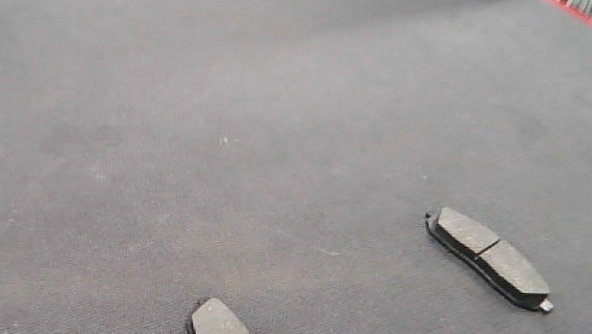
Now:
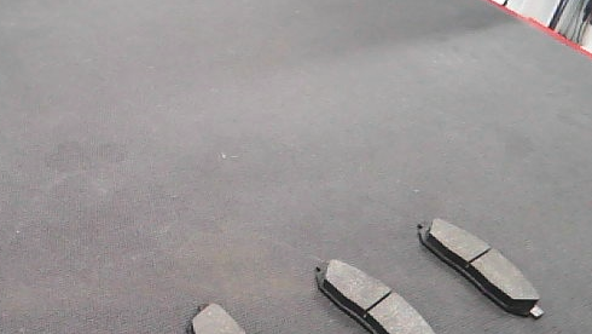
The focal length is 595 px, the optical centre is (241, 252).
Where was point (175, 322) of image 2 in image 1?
[174, 317]
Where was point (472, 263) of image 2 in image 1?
[482, 255]
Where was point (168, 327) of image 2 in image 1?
[167, 322]
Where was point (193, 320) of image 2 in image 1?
[193, 315]
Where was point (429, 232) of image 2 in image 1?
[437, 222]
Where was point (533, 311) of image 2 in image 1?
[543, 305]
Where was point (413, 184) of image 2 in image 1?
[421, 170]
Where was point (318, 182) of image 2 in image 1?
[322, 167]
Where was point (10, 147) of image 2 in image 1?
[3, 129]
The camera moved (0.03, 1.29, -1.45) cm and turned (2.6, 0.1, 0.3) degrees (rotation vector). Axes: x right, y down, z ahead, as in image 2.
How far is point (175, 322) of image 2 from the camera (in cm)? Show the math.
In image 1: (174, 317)
Lens distortion: small
With the camera's turn undone = (174, 317) rotated by (-2.6, -0.1, -0.3) degrees = (173, 345)
Disparity in y = 345 - 322 = 23 px
Pixels from centre = 345 - 252 = 93 px
Depth = (focal length * move down - pixels from centre * move ahead) / disparity = (595 * 1.29 - 93 * (-1.45)) / 23 = (767.55 - (-134.85)) / 23 = 902.4 / 23 = 39.2 cm
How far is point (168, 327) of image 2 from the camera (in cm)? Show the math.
In image 1: (167, 322)
Lens distortion: small
With the camera's turn undone = (167, 322) rotated by (-2.6, -0.1, -0.3) degrees = (166, 350)
Disparity in y = 350 - 327 = 23 px
Pixels from centre = 350 - 252 = 98 px
Depth = (focal length * move down - pixels from centre * move ahead) / disparity = (595 * 1.29 - 98 * (-1.45)) / 23 = (767.55 - (-142.1)) / 23 = 909.65 / 23 = 39.5 cm
